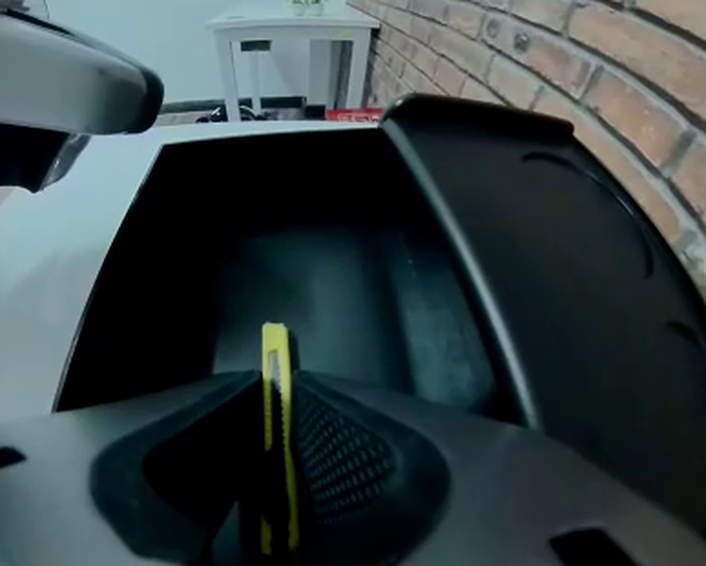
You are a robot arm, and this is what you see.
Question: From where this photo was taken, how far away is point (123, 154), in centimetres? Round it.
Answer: 19

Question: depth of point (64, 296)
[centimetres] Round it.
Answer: 12

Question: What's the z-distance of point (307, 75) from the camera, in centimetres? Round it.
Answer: 148

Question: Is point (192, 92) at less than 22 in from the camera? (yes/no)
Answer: no

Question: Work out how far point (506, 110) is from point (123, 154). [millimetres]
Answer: 328

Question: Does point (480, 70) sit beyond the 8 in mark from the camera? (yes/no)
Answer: yes

